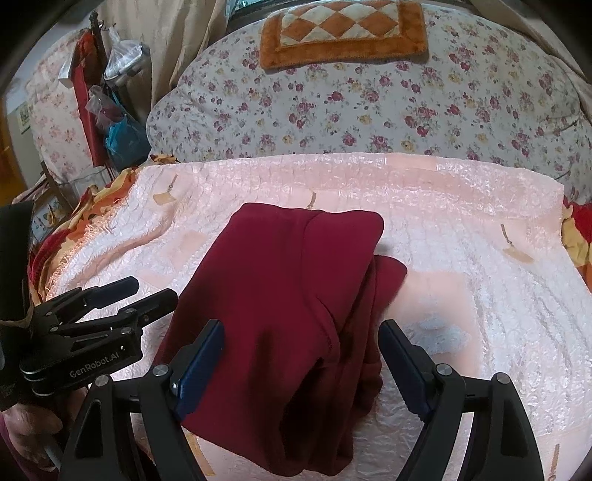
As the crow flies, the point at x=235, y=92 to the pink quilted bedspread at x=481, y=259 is 66.6 cm.
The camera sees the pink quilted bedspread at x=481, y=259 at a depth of 24.0 cm.
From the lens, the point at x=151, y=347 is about 21.7 cm away.
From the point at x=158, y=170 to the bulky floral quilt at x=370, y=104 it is 54.2 cm.
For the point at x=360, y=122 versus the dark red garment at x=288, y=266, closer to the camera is the dark red garment at x=288, y=266.
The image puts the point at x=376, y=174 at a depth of 37.7 cm.
